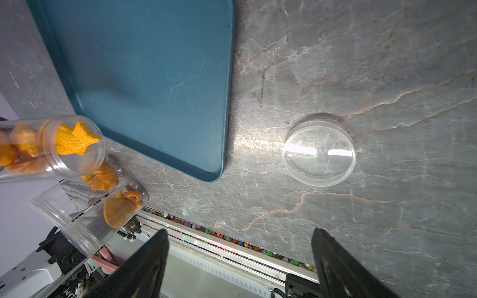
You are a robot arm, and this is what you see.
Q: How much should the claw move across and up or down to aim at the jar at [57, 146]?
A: left: 20 cm, up: 0 cm
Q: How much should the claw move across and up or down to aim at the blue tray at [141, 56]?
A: left: 12 cm, up: 9 cm
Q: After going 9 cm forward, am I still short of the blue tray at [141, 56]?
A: yes
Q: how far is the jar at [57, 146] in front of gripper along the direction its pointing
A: 10 cm
